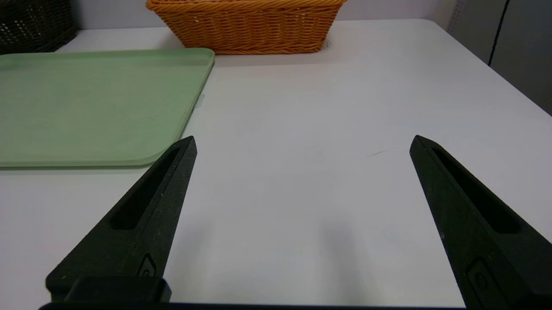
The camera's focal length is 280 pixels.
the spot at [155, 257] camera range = 7.7 centimetres
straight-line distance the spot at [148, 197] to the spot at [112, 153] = 23.4 centimetres
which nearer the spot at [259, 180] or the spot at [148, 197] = the spot at [148, 197]
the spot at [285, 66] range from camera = 41.9 centimetres
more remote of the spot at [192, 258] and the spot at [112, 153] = the spot at [112, 153]
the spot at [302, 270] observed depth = 18.6 centimetres
